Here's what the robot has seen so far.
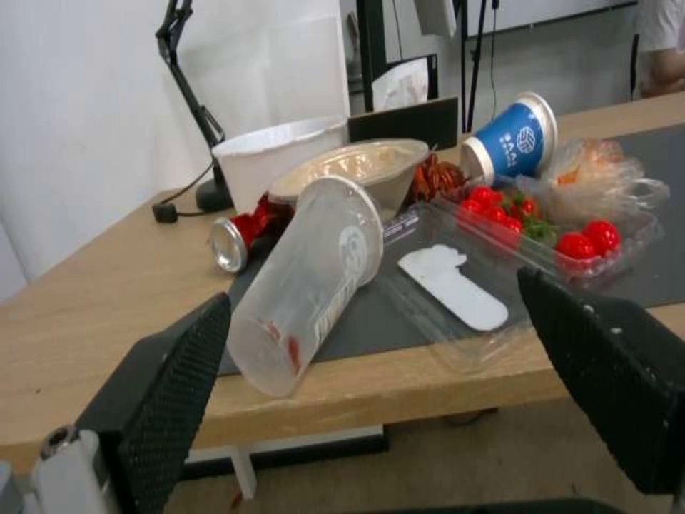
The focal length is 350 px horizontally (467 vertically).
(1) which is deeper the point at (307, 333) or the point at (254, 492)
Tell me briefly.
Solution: The point at (254, 492).
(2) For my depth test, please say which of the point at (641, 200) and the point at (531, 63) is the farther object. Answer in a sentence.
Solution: It would be the point at (531, 63).
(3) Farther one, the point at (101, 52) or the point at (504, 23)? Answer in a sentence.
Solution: I think the point at (504, 23).
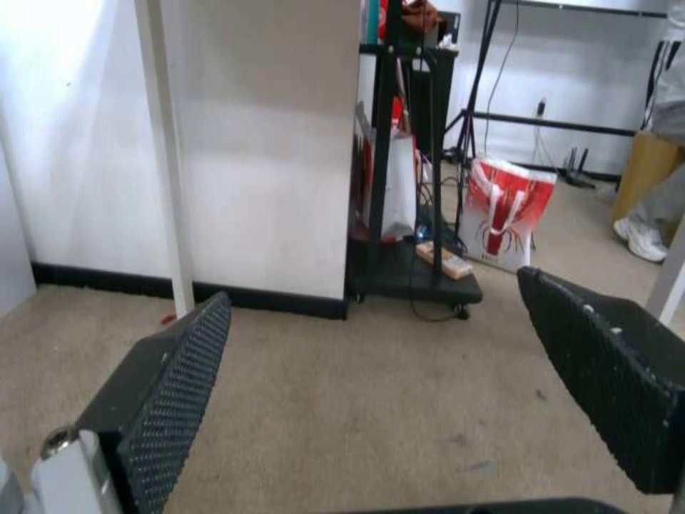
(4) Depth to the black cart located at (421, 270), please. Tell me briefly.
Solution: Roughly 109.8cm.
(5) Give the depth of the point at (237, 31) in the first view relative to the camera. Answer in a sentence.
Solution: The point at (237, 31) in the first view sits about 72.8cm away.
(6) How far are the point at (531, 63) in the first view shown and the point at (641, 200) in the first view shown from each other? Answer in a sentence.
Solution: My estimate is 284.9cm.
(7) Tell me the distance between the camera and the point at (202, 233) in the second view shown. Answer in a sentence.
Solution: That's 93.0cm.
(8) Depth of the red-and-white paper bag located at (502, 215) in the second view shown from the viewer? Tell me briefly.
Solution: Roughly 126.9cm.
